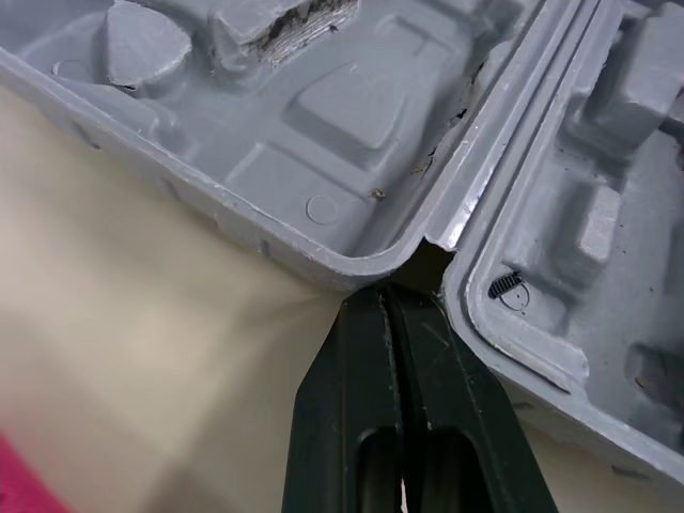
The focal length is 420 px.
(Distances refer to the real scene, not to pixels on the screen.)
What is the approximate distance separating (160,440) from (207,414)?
0.010 m

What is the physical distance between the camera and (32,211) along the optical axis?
0.100 m

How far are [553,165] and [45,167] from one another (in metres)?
0.135

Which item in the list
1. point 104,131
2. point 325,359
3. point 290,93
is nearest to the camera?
point 325,359

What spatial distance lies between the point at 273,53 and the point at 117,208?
61 millimetres

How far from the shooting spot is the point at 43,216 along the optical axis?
100mm

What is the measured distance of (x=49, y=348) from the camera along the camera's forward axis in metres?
0.089

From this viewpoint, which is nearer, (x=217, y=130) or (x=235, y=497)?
(x=235, y=497)

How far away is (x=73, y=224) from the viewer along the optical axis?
0.329 feet

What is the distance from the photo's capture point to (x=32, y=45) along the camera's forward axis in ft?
0.349

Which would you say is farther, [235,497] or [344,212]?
[344,212]

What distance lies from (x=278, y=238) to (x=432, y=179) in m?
0.036

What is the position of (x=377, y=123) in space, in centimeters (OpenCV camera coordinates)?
(0.9, -3.5, 11.2)

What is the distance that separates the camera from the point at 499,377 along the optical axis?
0.245 feet

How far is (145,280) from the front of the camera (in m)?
0.098

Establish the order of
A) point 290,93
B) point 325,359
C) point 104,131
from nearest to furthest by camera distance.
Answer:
point 325,359, point 104,131, point 290,93

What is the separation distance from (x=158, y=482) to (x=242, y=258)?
4.9 centimetres

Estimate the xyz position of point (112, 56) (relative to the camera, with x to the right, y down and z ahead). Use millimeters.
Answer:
(-58, -50, 104)

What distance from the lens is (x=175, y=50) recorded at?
109 millimetres

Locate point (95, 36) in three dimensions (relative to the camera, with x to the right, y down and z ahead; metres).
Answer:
(-0.066, -0.058, 0.112)

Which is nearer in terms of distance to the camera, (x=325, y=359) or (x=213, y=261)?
(x=325, y=359)

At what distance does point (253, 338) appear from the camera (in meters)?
0.095

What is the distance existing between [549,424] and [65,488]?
92 millimetres
